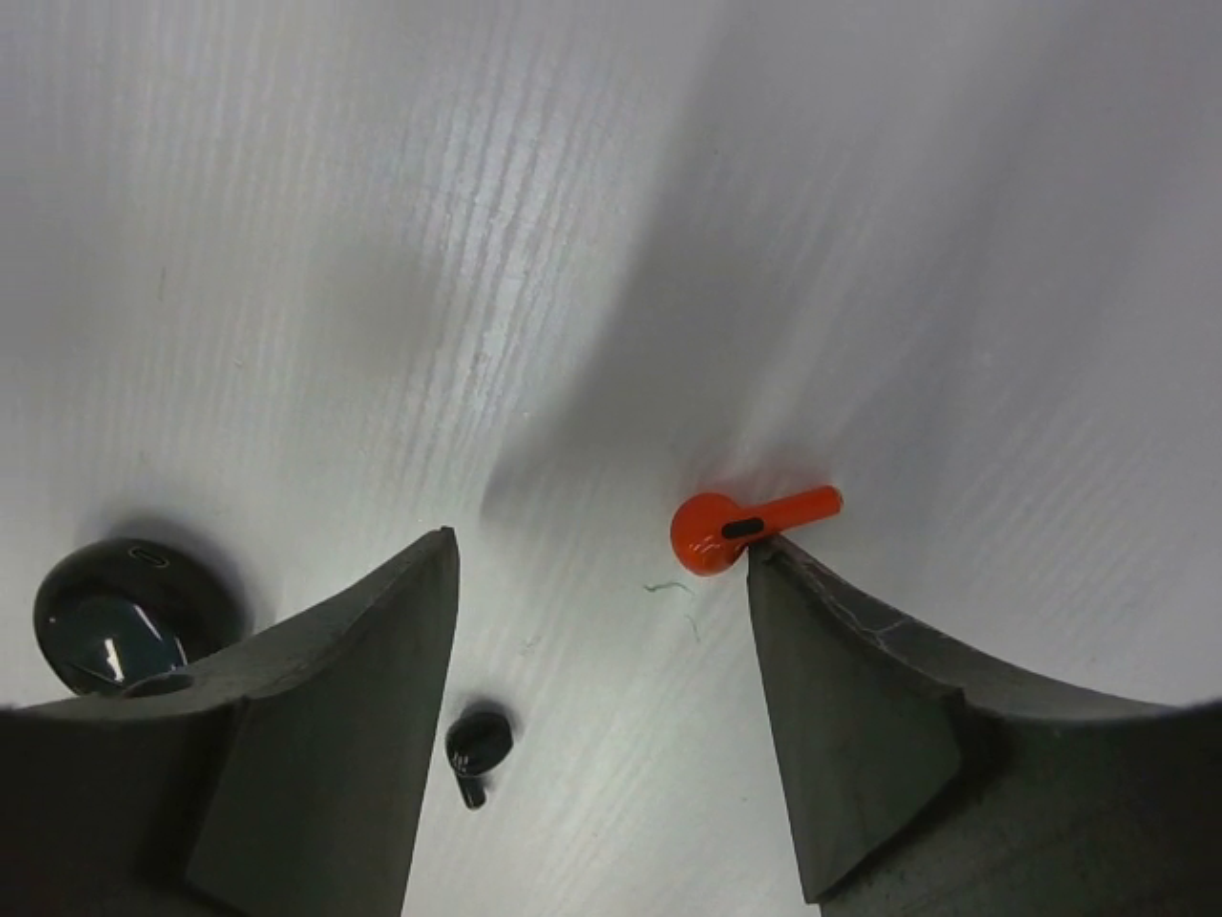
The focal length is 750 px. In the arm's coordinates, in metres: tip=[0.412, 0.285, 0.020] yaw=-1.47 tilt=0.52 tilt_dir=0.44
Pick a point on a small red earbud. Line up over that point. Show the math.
Small red earbud: pixel (711, 526)
Where the gripper would land: (608, 528)
Gap right in the picture ≈ 0.022 m
Gap up in the picture ≈ 0.006 m
Picture right, in the arm's axes = (cos(yaw), sin(yaw)) = (cos(-1.47), sin(-1.47)) = (0.101, -0.995)
Picture up, in the arm's axes = (-sin(yaw), cos(yaw)) = (0.995, 0.101)
Move = gap right * picture right + gap up * picture up = 0.022 * (0.101, -0.995) + 0.006 * (0.995, 0.101) = (0.008, -0.021) m
New position = tip + move = (0.412, 0.285) + (0.008, -0.021) = (0.420, 0.264) m
Distance to move = sqrt(0.008^2 + (-0.021)^2) = 0.022 m
Lined up before moving (within 0.02 m)? 0.022 >= 0.02, so no
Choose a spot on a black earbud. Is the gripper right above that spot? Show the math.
Black earbud: pixel (482, 736)
Where the gripper would land: (608, 528)
Gap right in the picture ≈ -0.031 m
Gap up in the picture ≈ -0.058 m
Picture right, in the arm's axes = (cos(yaw), sin(yaw)) = (cos(-1.47), sin(-1.47)) = (0.101, -0.995)
Picture up, in the arm's axes = (-sin(yaw), cos(yaw)) = (0.995, 0.101)
Move = gap right * picture right + gap up * picture up = -0.031 * (0.101, -0.995) + (-0.058) * (0.995, 0.101) = (-0.061, 0.025) m
New position = tip + move = (0.412, 0.285) + (-0.061, 0.025) = (0.351, 0.310) m
Distance to move = sqrt((-0.061)^2 + 0.025^2) = 0.066 m
Lined up (within 0.02 m)? 0.066 >= 0.02, so no
